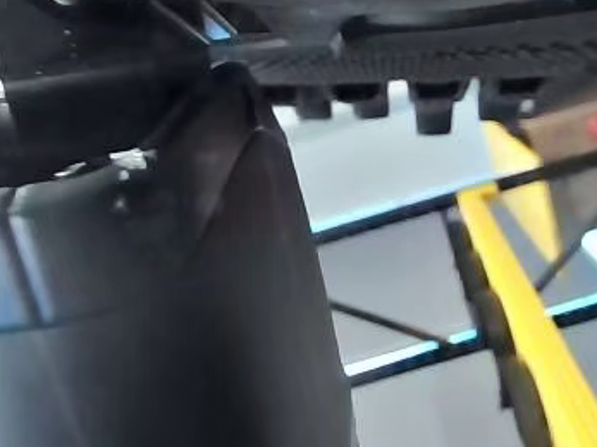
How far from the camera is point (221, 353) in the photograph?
63 millimetres

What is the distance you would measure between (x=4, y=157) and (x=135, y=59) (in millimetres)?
20

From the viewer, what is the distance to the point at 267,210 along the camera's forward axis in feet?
0.236

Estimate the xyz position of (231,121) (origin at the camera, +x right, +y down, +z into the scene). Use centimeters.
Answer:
(-0.9, -1.3, 6.7)

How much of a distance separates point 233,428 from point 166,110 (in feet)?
0.130

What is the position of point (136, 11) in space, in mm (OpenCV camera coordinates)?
(-21, -28, 67)

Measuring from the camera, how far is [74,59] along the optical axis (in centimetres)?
6.8

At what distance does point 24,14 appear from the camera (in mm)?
68

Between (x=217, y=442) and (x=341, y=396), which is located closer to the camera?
(x=217, y=442)

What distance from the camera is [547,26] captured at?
62mm

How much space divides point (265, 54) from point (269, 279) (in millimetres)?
34

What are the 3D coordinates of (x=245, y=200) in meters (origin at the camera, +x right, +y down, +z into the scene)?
(-0.007, -0.003, 0.068)

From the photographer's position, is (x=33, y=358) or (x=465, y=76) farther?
(x=465, y=76)

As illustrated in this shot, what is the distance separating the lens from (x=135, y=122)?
67mm

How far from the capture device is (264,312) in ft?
0.225

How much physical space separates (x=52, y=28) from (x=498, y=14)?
0.188 feet

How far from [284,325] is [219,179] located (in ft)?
0.073

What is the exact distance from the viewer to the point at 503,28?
2.49 inches

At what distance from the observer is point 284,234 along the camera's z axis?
75 mm
